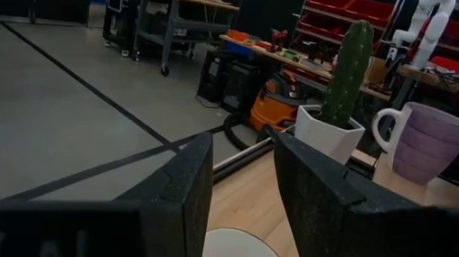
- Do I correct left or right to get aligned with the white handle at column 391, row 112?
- Right
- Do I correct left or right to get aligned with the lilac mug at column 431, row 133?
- Right
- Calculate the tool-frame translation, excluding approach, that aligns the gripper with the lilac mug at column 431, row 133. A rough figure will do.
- 0.28 meters right, 0.13 meters down
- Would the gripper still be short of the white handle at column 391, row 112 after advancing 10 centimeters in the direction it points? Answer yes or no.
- Yes
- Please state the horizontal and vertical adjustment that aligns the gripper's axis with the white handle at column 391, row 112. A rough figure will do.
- 0.25 meters right, 0.12 meters down
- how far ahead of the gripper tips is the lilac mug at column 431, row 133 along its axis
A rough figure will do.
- Approximately 0.27 meters
